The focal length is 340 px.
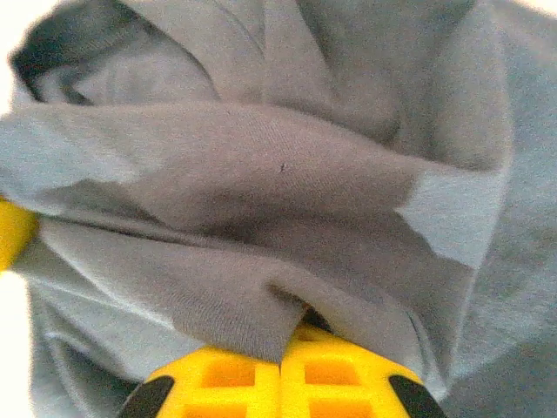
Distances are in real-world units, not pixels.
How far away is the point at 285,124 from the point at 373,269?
52mm

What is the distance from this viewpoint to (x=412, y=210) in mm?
97

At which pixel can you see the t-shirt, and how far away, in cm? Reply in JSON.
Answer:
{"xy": [262, 218], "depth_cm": 10.9}

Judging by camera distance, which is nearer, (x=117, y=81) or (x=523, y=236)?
(x=523, y=236)

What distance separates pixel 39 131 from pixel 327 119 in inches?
3.80

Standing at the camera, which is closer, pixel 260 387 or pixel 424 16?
pixel 260 387

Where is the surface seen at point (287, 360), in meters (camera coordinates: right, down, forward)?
(0.003, 0.030, 0.069)

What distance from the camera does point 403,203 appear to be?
96 millimetres

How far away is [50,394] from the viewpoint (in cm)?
15.3

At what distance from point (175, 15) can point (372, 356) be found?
0.176 m

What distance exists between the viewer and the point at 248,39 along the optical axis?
0.145m

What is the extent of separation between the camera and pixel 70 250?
110 millimetres

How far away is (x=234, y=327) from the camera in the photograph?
0.242 feet

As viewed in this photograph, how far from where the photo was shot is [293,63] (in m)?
0.124

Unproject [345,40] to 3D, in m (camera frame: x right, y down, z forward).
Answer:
(0.027, -0.065, 0.130)

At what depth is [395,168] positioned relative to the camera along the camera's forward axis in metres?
0.092

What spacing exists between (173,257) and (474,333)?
0.125m

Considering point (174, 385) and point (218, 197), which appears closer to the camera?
point (174, 385)
